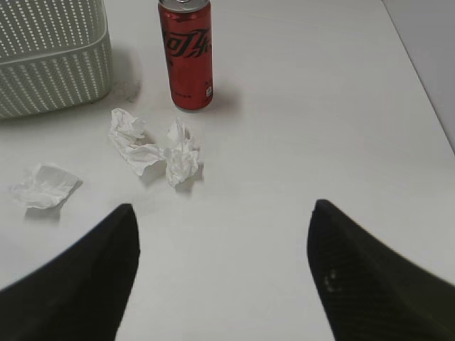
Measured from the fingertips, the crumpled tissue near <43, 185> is 33.3 cm away.
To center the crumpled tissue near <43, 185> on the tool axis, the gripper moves 19.5 cm to the left and 11.4 cm down.
